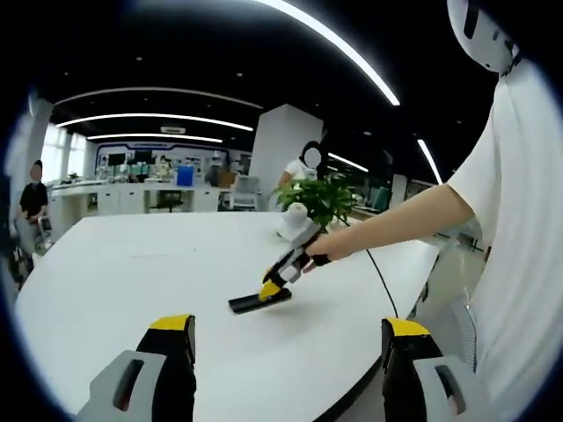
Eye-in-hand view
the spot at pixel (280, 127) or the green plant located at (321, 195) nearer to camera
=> The green plant located at (321, 195).
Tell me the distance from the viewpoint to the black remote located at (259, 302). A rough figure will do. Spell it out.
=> Thirty-seven centimetres.
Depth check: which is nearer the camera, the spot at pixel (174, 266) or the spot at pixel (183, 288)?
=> The spot at pixel (183, 288).
